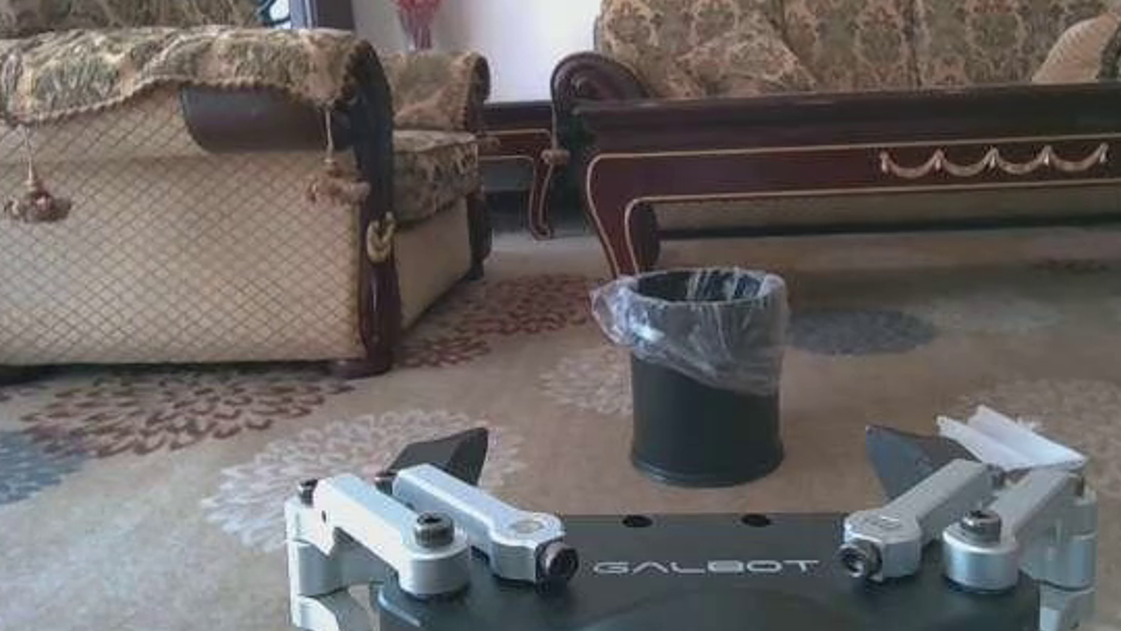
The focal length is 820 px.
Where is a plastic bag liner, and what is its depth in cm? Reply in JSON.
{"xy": [713, 326], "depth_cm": 107.5}
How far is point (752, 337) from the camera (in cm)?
109.4
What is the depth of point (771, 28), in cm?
331.0
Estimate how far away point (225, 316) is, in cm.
157.5
